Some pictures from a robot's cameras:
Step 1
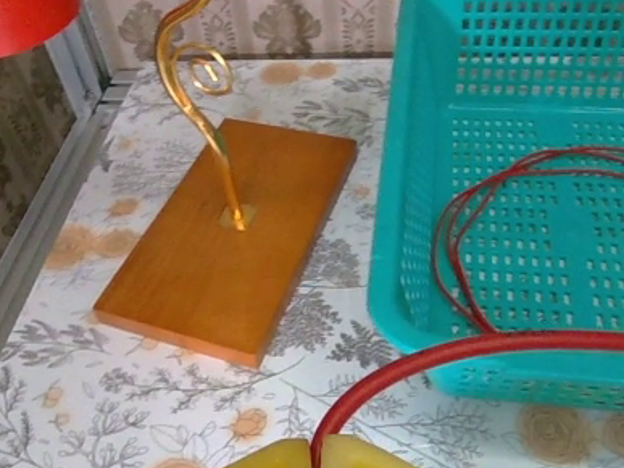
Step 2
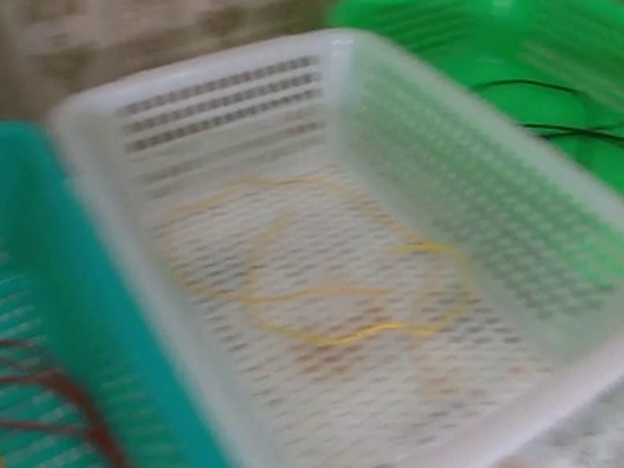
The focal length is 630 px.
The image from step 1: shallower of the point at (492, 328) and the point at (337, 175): point at (492, 328)
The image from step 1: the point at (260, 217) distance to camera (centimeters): 46
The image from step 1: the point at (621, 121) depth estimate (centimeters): 52
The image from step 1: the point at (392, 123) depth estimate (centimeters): 38
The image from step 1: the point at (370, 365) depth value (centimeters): 39
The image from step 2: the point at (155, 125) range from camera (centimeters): 47
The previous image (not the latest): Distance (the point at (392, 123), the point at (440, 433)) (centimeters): 18
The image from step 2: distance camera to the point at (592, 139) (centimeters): 59
